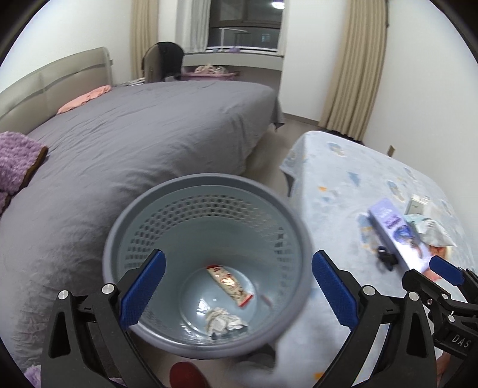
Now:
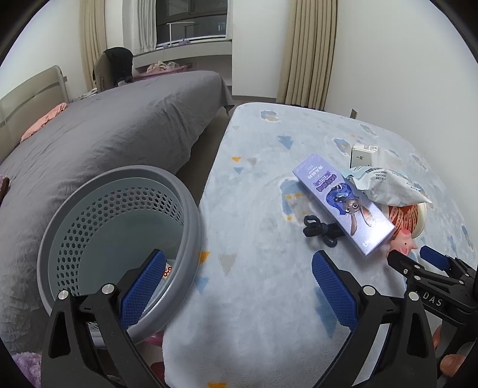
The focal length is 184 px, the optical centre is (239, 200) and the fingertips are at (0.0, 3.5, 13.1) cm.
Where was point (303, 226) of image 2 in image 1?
[376, 253]
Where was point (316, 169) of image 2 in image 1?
[387, 211]
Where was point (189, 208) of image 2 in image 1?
[305, 228]
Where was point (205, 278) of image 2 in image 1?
[316, 289]
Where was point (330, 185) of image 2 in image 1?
[396, 225]
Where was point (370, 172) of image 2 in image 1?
[425, 221]
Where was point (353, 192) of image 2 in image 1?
[411, 233]
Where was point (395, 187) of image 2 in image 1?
[437, 233]
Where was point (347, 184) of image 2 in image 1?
[408, 226]
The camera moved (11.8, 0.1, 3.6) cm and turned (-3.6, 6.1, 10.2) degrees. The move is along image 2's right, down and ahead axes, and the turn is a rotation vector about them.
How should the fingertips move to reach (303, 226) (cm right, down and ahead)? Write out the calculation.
Same point in image 1: (376, 253)
Lens distortion: too large to triangulate
Estimated depth ≈ 20.8 cm
Right of the camera ≈ 7.6 cm
Down from the camera ≈ 3.2 cm
Offset = (right, down, depth) - fingertips = (7.6, 3.2, 20.8) - (0.0, 3.5, 13.1) = (7.6, -0.3, 7.7) cm
If I closed now, would that point be between the fingertips? no
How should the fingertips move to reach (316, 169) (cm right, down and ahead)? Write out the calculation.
Same point in image 1: (387, 211)
Lens distortion: too large to triangulate
Estimated depth ≈ 22.1 cm
Right of the camera ≈ 10.0 cm
Down from the camera ≈ -3.9 cm
Offset = (right, down, depth) - fingertips = (10.0, -3.9, 22.1) - (0.0, 3.5, 13.1) = (10.0, -7.4, 9.0) cm
If I closed now, would that point be between the fingertips? no
